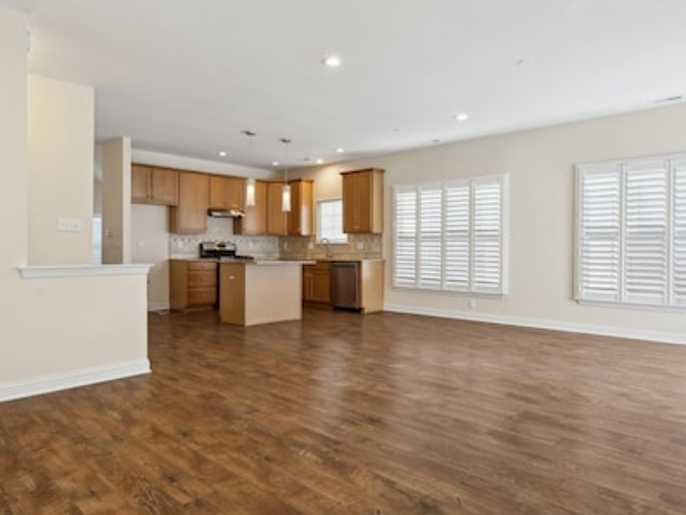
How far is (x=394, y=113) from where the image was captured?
6.03 meters

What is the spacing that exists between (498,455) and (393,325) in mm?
4379

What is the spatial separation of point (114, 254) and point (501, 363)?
5.42 m

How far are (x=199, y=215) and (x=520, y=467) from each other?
720 cm

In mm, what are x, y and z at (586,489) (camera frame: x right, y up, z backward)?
(1126, -1087, -2257)

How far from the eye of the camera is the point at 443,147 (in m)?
7.94

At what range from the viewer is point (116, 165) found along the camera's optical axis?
642cm

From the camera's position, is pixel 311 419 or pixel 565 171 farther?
pixel 565 171

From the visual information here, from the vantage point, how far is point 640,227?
6096 millimetres

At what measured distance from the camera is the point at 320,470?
2.31m

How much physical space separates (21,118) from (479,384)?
414 cm

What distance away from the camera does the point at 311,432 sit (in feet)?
9.13

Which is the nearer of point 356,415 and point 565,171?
point 356,415

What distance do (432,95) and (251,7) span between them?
8.63 ft

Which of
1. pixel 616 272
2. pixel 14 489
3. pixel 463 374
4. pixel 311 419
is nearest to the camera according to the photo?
pixel 14 489

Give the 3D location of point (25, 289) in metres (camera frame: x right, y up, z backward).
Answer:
(-2.38, -0.24, -3.27)

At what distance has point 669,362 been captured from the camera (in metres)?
4.95

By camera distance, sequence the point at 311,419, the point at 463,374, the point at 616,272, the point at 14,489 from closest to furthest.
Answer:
the point at 14,489 < the point at 311,419 < the point at 463,374 < the point at 616,272

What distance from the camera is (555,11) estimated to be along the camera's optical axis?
3499mm

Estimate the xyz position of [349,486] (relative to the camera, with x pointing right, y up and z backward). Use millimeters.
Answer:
(24, -1073, -2166)

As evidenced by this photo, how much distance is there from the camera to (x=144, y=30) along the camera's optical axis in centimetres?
359

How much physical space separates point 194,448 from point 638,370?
13.5 feet

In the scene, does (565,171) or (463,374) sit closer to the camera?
(463,374)
